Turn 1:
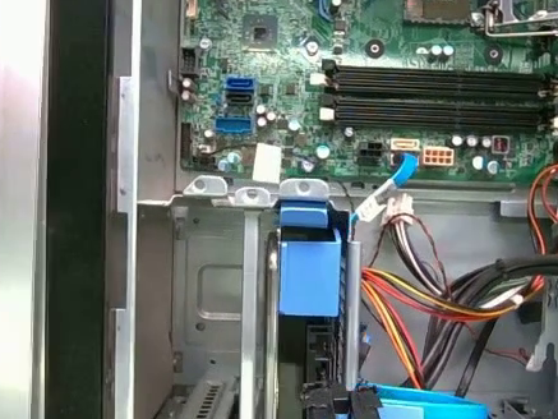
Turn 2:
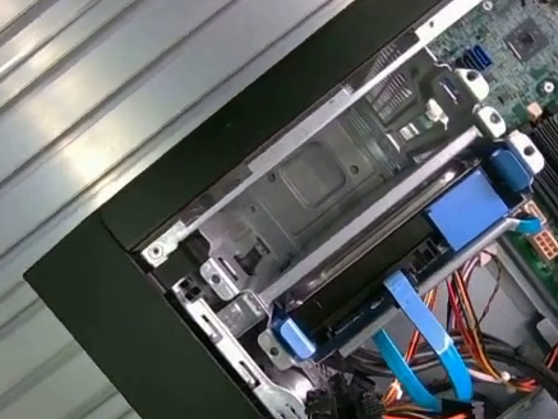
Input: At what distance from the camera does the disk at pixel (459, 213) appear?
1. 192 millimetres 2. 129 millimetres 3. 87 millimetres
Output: 1
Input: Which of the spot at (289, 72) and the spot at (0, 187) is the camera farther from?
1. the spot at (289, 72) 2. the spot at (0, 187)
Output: 2
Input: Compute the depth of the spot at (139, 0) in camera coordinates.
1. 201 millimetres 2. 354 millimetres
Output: 2
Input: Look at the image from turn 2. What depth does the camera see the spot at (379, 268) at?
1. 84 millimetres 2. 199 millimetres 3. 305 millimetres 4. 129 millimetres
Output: 2
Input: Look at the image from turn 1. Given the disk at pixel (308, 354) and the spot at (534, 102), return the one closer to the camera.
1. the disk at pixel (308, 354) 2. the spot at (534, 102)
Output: 1
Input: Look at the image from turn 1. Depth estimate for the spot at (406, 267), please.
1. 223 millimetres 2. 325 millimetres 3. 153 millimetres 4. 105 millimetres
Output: 2
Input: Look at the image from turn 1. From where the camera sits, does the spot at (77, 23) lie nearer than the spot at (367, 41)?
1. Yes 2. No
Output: 1
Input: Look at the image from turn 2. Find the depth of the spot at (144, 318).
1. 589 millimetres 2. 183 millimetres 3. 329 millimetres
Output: 2
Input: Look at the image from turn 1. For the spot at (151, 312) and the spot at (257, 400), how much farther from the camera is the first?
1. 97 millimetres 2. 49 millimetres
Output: 1
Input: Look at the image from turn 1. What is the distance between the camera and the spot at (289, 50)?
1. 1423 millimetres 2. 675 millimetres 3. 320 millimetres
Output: 3
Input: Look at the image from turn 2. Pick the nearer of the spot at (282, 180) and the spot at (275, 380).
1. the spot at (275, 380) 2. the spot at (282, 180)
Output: 1
